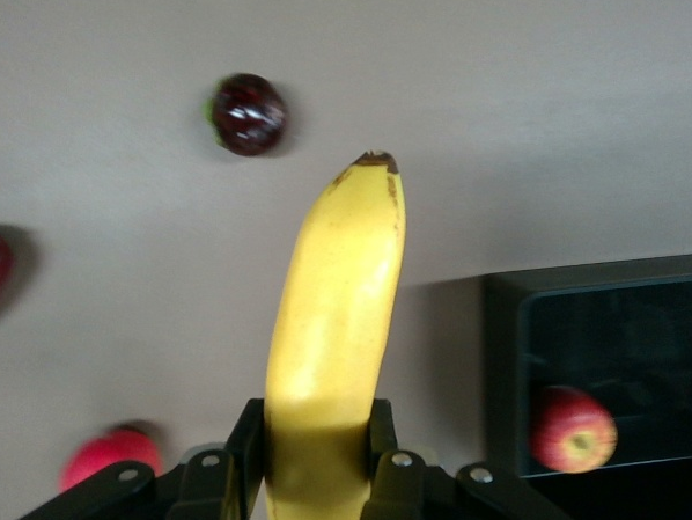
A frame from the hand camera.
Work out how far the spot at x=65, y=366 is from the camera's viewpoint. I need it in inches. A rough figure will do. Just the number. -> 16
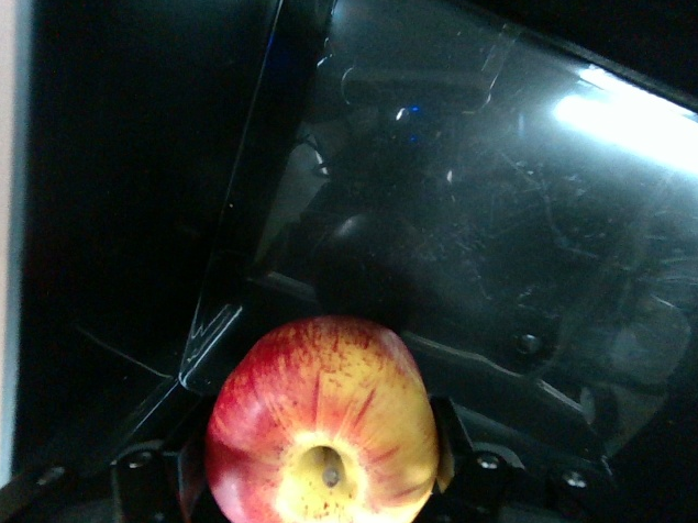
Work out how far the spot at x=634, y=481 is from the camera's viewpoint. I need it in inches. A rough figure will do. Just the number. -> 8
